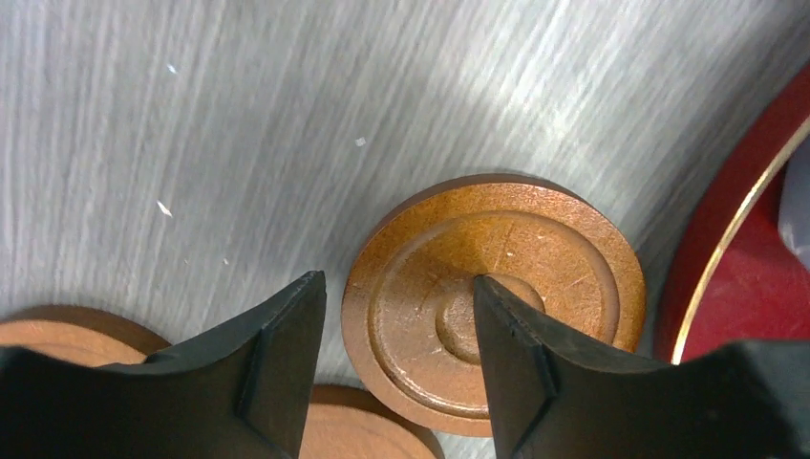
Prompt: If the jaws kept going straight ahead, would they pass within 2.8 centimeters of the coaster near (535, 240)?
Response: no

